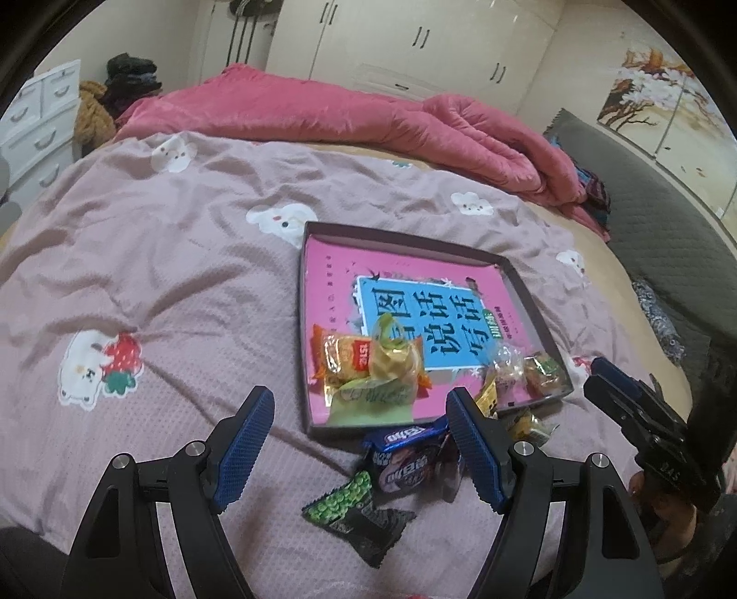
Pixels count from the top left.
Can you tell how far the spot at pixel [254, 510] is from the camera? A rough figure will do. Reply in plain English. 15cm or so.
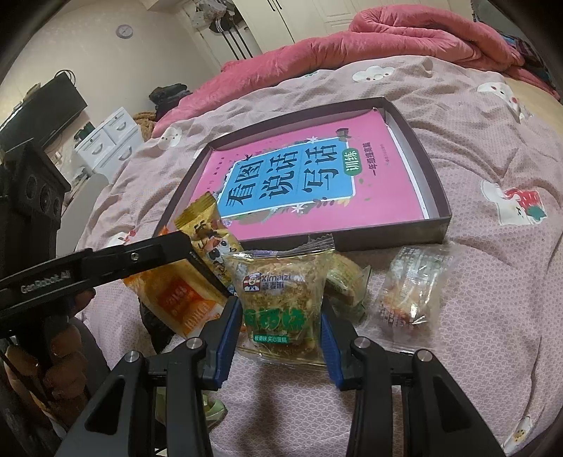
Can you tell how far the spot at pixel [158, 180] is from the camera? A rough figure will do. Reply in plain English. 39cm or so.
